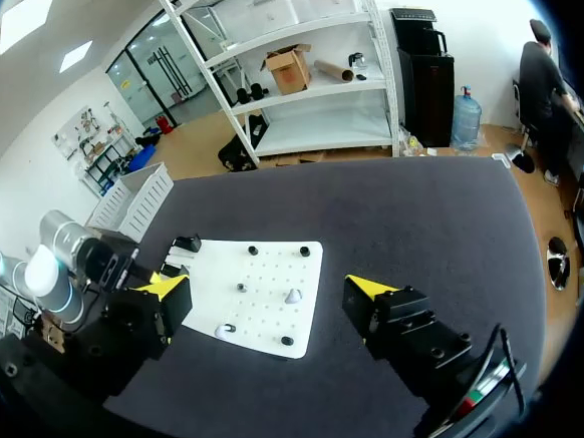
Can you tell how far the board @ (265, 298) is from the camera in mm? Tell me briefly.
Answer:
The depth is 268 mm.
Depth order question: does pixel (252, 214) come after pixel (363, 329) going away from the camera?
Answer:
Yep.
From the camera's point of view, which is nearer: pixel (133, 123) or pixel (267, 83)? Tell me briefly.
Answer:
Pixel (267, 83) is nearer the lens.
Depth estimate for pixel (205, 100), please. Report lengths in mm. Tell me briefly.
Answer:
Around 3259 mm.
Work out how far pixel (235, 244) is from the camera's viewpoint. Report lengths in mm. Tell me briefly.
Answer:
Depth: 340 mm.
